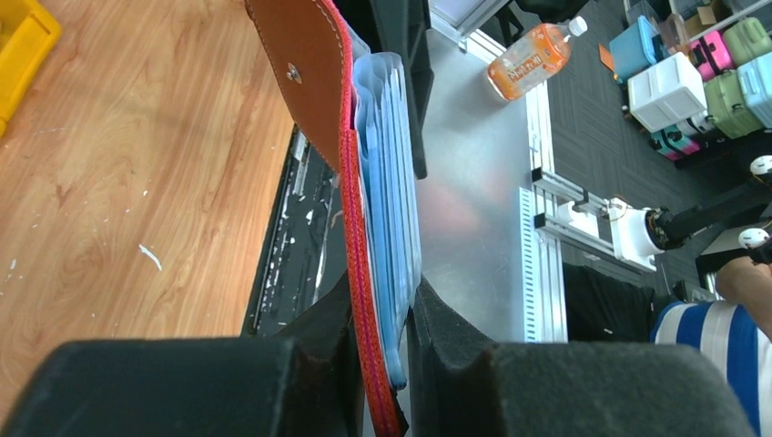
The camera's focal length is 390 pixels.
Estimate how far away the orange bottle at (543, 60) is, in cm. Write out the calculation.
Actual span ≈ 9.6 cm
Edges: (525, 36), (554, 74)
Span in pixels = sqrt((554 - 525)^2 + (74 - 36)^2) = 48 px
Depth = focal length * actual span / span in pixels = 390 * 9.6 / 48 = 78.0 cm
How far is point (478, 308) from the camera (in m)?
0.653
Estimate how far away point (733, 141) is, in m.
3.656
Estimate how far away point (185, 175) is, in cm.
45.4
